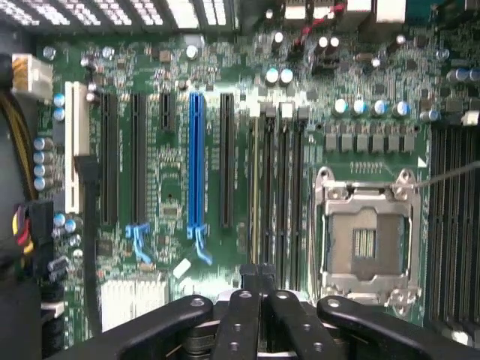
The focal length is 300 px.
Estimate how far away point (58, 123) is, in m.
0.203
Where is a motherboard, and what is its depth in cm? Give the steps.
Pixel: (260, 148)
Opposite edges: (40, 193), (430, 170)
Span in the image = √((430 - 40)² + (193 - 170)²) = 391 px
True span ≈ 27.3 cm
Distance = focal length · true span / span in the image = 300 · 27.3 / 391 = 20.9 cm
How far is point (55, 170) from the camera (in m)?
0.208
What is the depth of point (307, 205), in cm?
20.3
